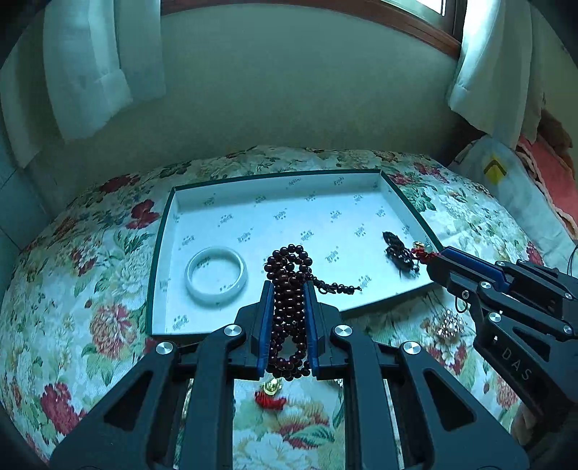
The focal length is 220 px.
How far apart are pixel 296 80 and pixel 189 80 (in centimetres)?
23.7

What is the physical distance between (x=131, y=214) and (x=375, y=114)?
0.623 m

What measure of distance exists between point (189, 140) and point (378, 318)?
19.69 inches

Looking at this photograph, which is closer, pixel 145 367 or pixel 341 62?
pixel 145 367

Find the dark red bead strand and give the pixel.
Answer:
[289,289]

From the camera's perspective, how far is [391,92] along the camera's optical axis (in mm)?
470

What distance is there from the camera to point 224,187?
0.305m

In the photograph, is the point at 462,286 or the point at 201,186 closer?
the point at 462,286

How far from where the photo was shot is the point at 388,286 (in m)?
0.232

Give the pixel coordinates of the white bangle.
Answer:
[216, 276]

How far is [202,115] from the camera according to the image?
417 mm

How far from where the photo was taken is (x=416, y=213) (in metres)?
0.274

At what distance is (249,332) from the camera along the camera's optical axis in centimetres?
8.1

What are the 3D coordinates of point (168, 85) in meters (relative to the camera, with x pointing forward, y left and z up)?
(0.342, 0.255, 0.313)

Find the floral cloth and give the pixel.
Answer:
(72, 289)

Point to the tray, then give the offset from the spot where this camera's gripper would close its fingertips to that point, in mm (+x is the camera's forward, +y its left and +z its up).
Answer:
[274, 180], offset (186, 20, 111)

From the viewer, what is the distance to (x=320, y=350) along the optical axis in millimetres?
71

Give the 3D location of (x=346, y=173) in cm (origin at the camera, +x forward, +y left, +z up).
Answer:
(33.3, -9.1, 9.5)

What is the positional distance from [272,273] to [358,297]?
0.135 meters

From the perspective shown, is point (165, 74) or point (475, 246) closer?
point (475, 246)

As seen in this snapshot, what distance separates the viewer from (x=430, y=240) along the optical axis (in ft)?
0.820
